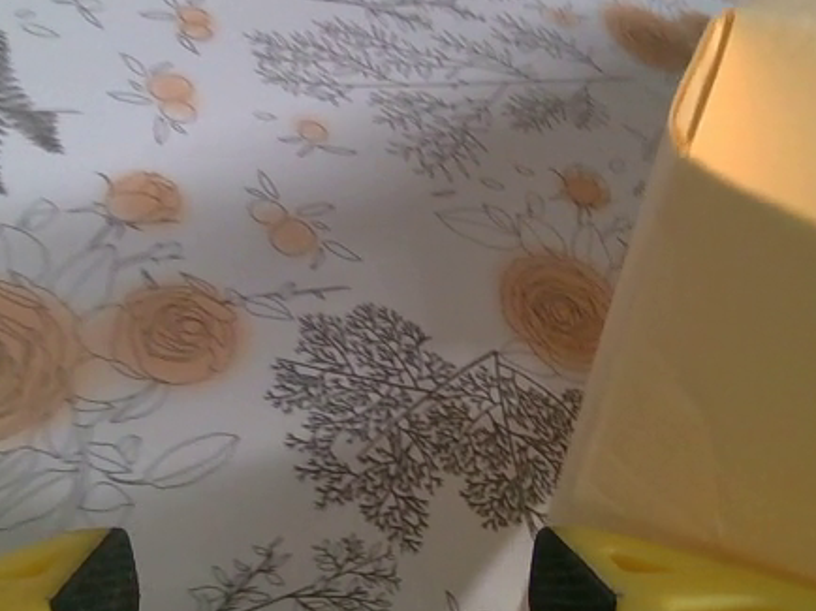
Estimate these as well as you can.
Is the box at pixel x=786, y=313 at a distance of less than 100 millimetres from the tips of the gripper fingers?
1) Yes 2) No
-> 1) Yes
